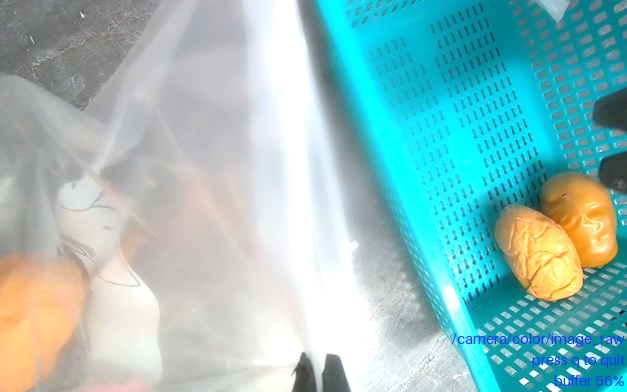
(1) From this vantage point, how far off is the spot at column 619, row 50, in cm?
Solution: From the viewpoint of this photo, the spot at column 619, row 50 is 25.4 centimeters away.
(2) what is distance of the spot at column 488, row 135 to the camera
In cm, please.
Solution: Looking through the camera, the spot at column 488, row 135 is about 31.0 centimeters away.
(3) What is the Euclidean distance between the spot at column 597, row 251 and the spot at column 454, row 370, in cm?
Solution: Going straight from the spot at column 597, row 251 to the spot at column 454, row 370 covers 16.9 centimeters.
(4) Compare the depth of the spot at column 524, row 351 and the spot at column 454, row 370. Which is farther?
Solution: In terms of distance to the camera, between the spot at column 524, row 351 and the spot at column 454, row 370 the larger belongs to the spot at column 454, row 370.
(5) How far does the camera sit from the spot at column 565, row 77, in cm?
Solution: From where the picture was taken, the spot at column 565, row 77 is about 29.3 centimeters away.
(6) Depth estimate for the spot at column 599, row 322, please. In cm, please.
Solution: The spot at column 599, row 322 has a depth from the camera of 24.5 centimeters.
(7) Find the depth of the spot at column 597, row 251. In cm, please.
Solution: Looking through the camera, the spot at column 597, row 251 is about 27.2 centimeters away.
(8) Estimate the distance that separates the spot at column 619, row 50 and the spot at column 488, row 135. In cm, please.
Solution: Measured in 3D, the distance from the spot at column 619, row 50 to the spot at column 488, row 135 is 11.3 centimeters.
